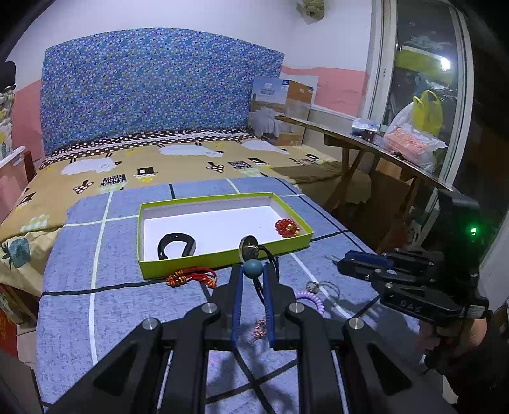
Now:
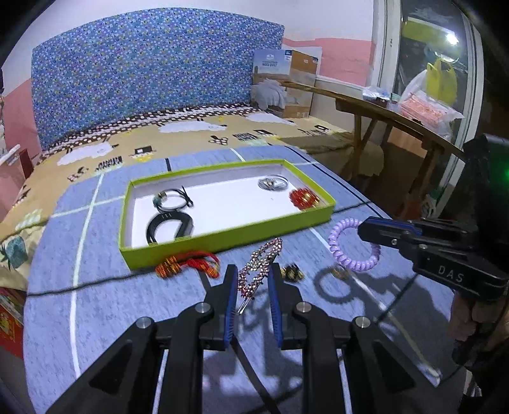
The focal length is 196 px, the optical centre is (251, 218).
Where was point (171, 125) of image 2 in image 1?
[171, 147]
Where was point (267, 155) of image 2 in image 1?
[259, 187]
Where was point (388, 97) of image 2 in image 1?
[376, 129]
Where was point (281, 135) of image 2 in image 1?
[273, 164]
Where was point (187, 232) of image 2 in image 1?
[192, 251]
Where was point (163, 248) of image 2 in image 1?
[172, 262]
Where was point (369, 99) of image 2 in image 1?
[357, 131]
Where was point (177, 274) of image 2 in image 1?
[183, 284]
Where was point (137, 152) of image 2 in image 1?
[139, 172]
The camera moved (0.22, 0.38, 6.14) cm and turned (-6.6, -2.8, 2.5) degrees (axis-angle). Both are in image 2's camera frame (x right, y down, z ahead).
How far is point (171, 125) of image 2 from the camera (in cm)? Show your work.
Same point in image 1: (171, 147)
Lens distortion: too large to triangulate
Depth by eye: about 90.6 cm
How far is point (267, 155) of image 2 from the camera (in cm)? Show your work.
Same point in image 1: (259, 187)
Lens distortion: small
Without the rotation = (259, 187) rotated by (6.6, 2.8, -2.5) degrees = (267, 163)
Disparity in y = 163 - 155 = 8 px, too small to triangulate
Depth by eye: about 44.2 cm
